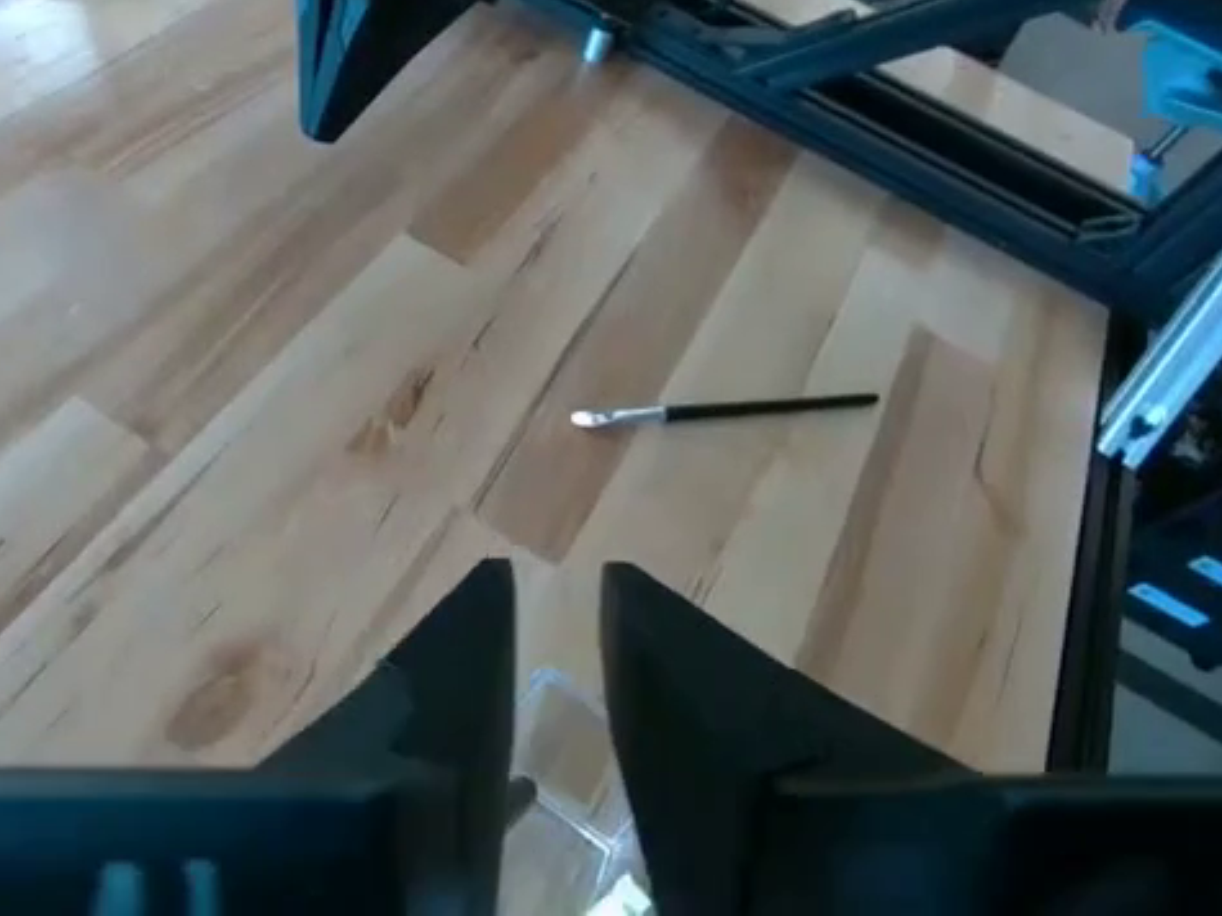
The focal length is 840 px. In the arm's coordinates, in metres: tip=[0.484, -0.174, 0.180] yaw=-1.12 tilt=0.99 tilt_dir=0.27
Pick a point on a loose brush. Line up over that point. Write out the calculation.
Loose brush: at (726, 410)
Where the gripper would land: (380, 850)
Offset right in the image ≈ 0.128 m
Offset up in the image ≈ 0.175 m
Image right, in the arm's axes = (cos(yaw), sin(yaw)) = (cos(-1.12), sin(-1.12)) = (0.436, -0.900)
Image up, in the arm's axes = (-sin(yaw), cos(yaw)) = (0.900, 0.436)
Move = offset right * image right + offset up * image up = 0.128 * (0.436, -0.900) + 0.175 * (0.900, 0.436) = (0.213, -0.039) m
Goal = tip + move = (0.484, -0.174) + (0.213, -0.039) = (0.697, -0.213) m
Distance to move = sqrt(0.213^2 + (-0.039)^2) = 0.217 m
Lined up already (within 0.02 m)? 0.217 >= 0.02, so no
